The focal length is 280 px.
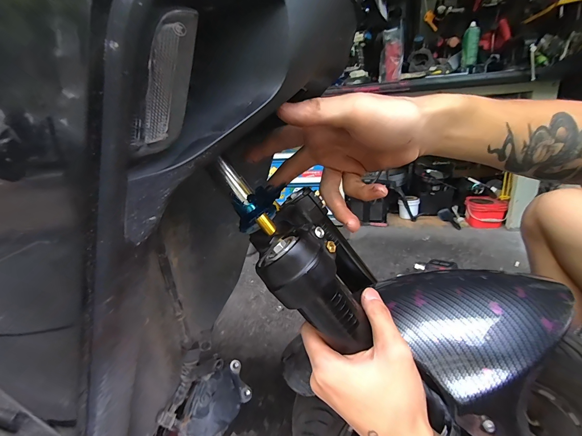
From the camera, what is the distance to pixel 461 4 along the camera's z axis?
4.995 feet

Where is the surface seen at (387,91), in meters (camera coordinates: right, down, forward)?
(0.434, -0.573, 1.280)

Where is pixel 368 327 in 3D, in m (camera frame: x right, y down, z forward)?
(0.069, 0.096, 0.250)

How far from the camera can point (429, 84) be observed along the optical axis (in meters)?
1.268

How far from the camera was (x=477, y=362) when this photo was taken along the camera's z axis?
0.276 metres

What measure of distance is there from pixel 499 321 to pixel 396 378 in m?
0.152

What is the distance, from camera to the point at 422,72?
1251 mm

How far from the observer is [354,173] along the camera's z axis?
0.889ft

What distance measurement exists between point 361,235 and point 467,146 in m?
1.255

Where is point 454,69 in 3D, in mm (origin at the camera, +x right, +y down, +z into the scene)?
(729, -665, 1267)

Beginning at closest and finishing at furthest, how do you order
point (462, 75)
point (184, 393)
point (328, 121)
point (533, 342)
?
point (328, 121) < point (533, 342) < point (184, 393) < point (462, 75)

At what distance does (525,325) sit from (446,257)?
1.130m

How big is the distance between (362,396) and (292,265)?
4.50 inches

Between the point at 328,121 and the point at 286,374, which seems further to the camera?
the point at 286,374

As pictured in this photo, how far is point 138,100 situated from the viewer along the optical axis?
0.132 meters

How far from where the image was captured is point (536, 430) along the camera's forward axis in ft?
1.298

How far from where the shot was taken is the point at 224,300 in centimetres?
53.3

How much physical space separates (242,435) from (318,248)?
1.976ft

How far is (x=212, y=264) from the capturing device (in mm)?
508

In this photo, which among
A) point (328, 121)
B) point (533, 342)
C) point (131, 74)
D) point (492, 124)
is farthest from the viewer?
point (533, 342)

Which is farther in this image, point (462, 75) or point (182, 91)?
point (462, 75)

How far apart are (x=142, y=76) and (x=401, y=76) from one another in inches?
54.54

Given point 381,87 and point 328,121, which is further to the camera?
point 381,87
